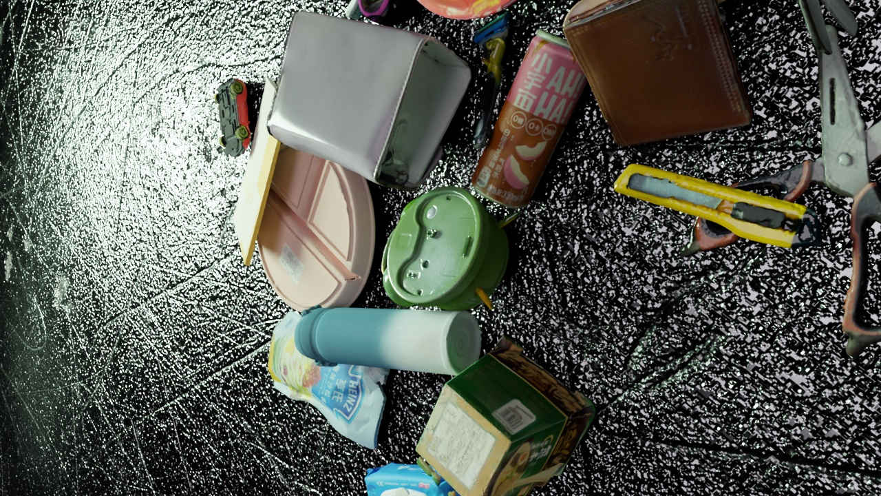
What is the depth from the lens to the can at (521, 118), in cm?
55.3
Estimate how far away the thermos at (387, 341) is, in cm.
67.3
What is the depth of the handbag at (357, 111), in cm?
65.1
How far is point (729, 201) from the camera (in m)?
0.460
